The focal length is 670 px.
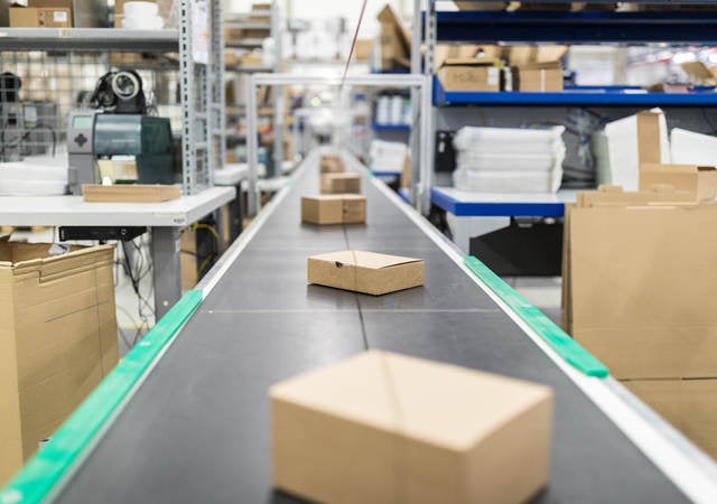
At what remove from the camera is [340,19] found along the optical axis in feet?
28.0

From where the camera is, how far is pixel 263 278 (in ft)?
5.32

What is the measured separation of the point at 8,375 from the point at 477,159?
6.51 ft

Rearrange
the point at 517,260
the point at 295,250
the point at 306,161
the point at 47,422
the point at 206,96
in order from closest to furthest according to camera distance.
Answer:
the point at 47,422 → the point at 295,250 → the point at 206,96 → the point at 517,260 → the point at 306,161

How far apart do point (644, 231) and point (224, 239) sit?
7.33 feet

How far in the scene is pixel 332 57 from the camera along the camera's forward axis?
856 cm

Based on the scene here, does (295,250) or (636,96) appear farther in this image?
(636,96)

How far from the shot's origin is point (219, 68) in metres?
3.14

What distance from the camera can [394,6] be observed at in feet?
42.4

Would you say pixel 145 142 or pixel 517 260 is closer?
pixel 145 142

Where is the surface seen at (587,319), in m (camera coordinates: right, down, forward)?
(0.67, 0.20, 1.97)

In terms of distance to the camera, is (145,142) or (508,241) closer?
(145,142)

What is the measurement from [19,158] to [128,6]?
38.8 inches

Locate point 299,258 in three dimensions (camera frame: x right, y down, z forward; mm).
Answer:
(-164, 17, 1884)

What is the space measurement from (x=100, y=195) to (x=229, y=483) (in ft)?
5.52

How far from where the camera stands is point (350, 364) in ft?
2.36

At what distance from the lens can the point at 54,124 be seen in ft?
10.6

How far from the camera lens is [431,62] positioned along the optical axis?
3172 millimetres

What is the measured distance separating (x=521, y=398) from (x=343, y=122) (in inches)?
495

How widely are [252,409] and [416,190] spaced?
104 inches

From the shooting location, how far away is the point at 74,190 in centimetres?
237

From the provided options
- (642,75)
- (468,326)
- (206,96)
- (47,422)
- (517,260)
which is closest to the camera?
(468,326)

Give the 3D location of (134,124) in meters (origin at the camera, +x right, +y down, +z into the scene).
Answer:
(-0.77, -0.44, 2.31)
